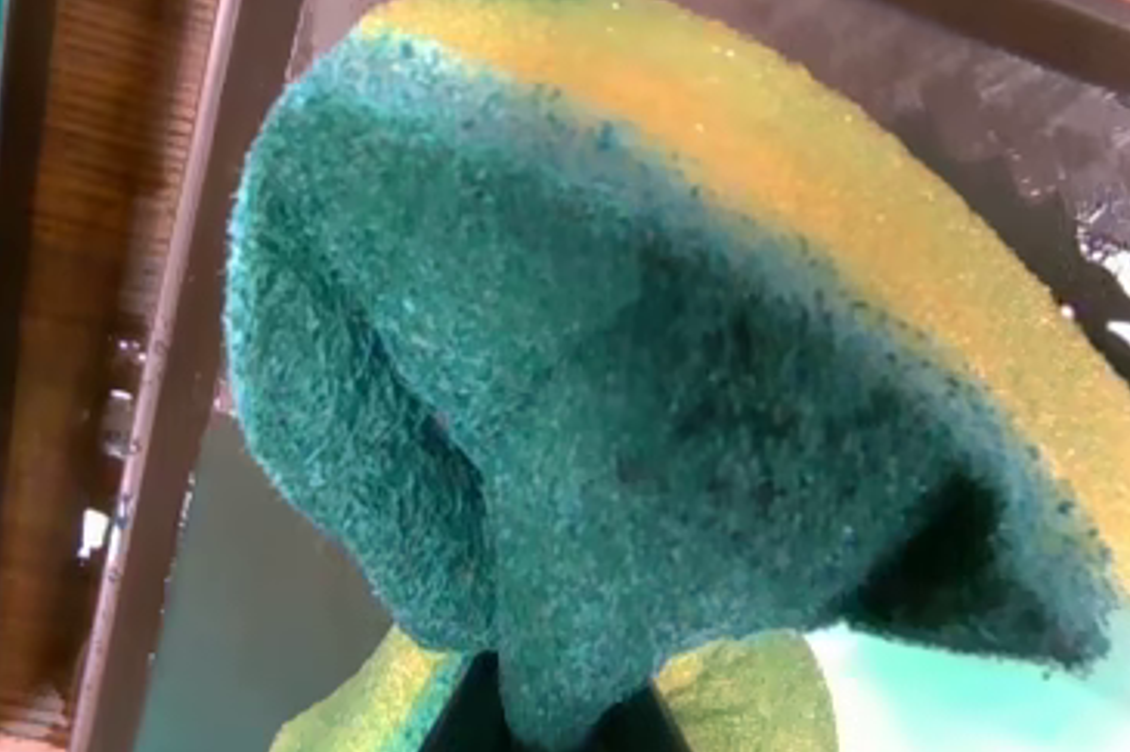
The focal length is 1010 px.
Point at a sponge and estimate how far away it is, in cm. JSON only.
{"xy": [679, 400], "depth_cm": 8.0}
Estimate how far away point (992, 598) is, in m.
0.082
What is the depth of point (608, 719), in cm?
7.8
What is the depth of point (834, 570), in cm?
8.3
